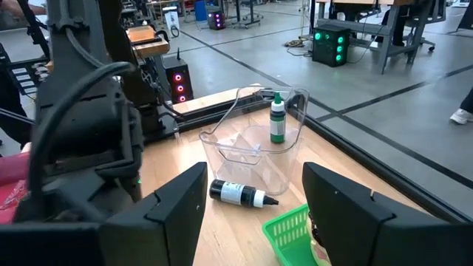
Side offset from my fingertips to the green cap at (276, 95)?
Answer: 7.9 cm right
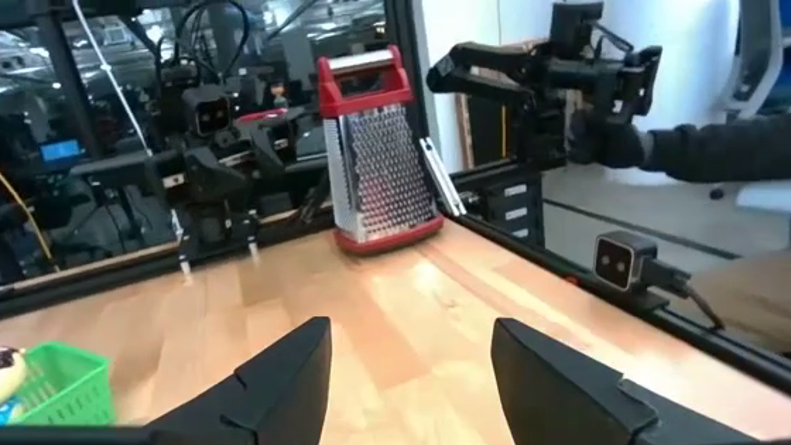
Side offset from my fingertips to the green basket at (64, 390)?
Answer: 24.6 cm left
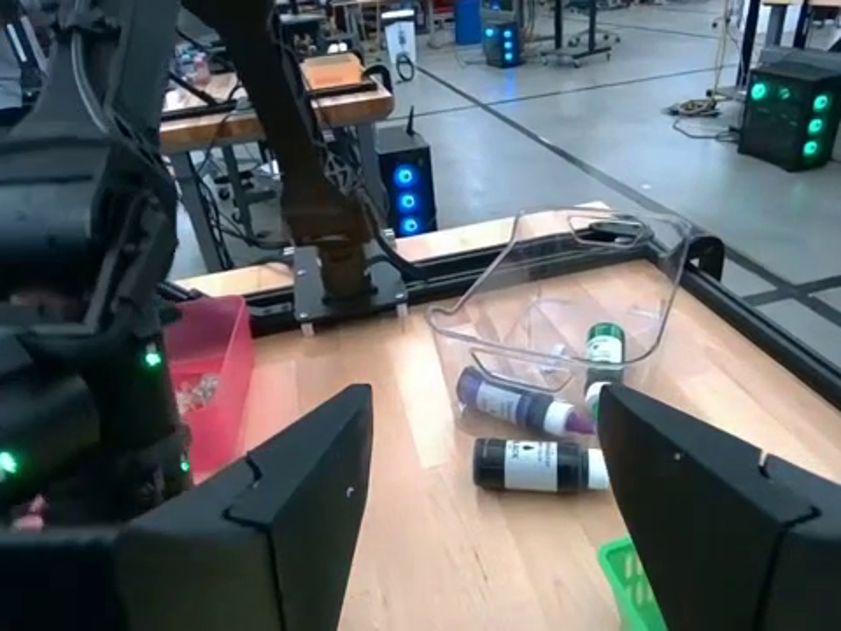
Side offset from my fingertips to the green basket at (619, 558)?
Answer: 8.8 cm right
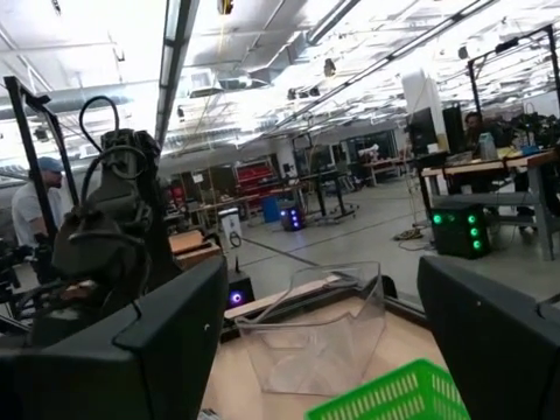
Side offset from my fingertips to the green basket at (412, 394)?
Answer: 11.9 cm right
